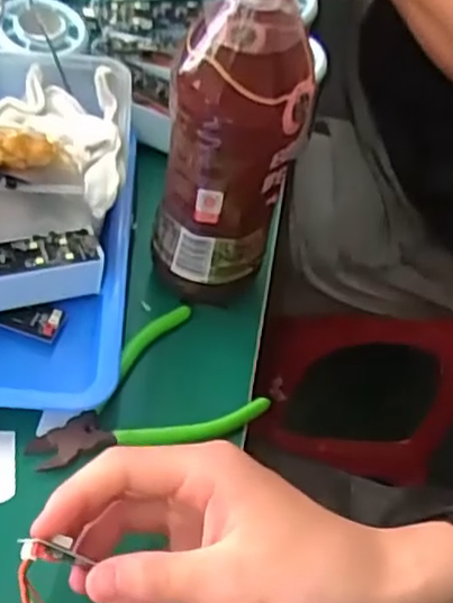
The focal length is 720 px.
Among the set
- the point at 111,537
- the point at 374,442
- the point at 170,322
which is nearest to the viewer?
the point at 111,537

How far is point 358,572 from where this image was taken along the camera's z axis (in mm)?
270

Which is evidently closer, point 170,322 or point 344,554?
point 344,554

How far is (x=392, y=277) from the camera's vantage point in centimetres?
73.4

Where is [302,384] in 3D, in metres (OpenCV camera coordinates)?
(0.098, 0.114, 0.959)

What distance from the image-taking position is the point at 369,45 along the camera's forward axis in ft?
2.492

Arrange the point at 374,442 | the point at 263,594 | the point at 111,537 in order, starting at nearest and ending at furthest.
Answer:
the point at 263,594 < the point at 111,537 < the point at 374,442

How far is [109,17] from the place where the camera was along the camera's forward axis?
1.734ft

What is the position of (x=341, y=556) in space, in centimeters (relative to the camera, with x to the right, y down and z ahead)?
(4.4, 9.8, 27.1)

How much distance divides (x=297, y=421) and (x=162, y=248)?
66.2 centimetres

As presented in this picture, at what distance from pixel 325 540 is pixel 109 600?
0.086 metres

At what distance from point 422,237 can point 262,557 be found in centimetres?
49.1

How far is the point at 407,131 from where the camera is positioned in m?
0.693

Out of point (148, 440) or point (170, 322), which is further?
point (170, 322)

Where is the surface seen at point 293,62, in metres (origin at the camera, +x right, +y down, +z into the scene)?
(0.025, -0.094, 0.326)

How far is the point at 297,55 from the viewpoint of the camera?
0.325 m

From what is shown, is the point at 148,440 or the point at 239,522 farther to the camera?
the point at 148,440

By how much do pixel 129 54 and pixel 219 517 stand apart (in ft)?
1.110

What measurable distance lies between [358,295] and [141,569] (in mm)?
528

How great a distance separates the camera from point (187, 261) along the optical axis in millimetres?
391

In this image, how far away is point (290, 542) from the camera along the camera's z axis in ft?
0.869

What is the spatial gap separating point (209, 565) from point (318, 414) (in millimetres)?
762

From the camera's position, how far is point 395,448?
105.9 centimetres
